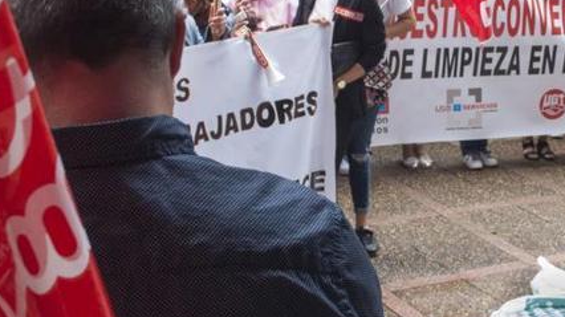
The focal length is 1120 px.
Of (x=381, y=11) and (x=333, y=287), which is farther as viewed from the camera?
(x=381, y=11)

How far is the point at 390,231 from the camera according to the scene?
6830mm

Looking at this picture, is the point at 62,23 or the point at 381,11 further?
the point at 381,11

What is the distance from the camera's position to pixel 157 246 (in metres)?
1.44

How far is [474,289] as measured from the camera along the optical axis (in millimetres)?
5712

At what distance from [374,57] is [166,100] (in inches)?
180

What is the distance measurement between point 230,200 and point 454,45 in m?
7.17

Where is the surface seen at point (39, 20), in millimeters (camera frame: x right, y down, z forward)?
(-302, -173, 1427)

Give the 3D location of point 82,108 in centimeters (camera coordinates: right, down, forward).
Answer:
(-25, -6, 145)

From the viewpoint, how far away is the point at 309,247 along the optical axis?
4.75 ft

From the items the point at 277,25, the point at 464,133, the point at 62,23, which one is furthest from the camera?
the point at 464,133

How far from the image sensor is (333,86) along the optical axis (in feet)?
19.3

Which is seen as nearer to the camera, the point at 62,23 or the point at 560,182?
the point at 62,23

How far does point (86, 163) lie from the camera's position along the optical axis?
145 cm

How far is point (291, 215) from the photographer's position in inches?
57.6

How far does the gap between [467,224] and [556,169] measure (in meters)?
1.87

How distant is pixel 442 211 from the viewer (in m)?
7.27

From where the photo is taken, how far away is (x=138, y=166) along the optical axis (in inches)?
57.5

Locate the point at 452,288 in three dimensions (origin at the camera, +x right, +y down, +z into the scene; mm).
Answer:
(882, 675, 5750)

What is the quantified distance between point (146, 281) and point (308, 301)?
0.68 feet

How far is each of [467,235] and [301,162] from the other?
65.7 inches

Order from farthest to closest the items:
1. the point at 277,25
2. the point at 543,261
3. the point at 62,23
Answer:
the point at 277,25
the point at 543,261
the point at 62,23

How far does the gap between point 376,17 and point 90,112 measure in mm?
4663
